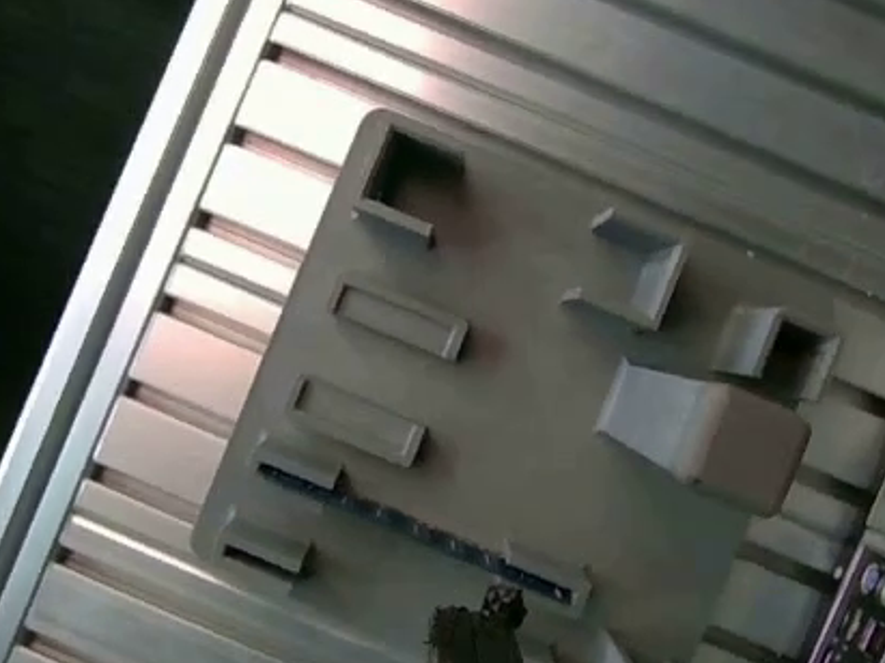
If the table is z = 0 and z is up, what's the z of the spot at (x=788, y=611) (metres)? 0.000
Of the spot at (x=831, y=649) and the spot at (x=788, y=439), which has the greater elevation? spot at (x=788, y=439)
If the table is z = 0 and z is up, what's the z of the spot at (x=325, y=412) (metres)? 0.017
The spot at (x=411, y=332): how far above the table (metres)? 0.016
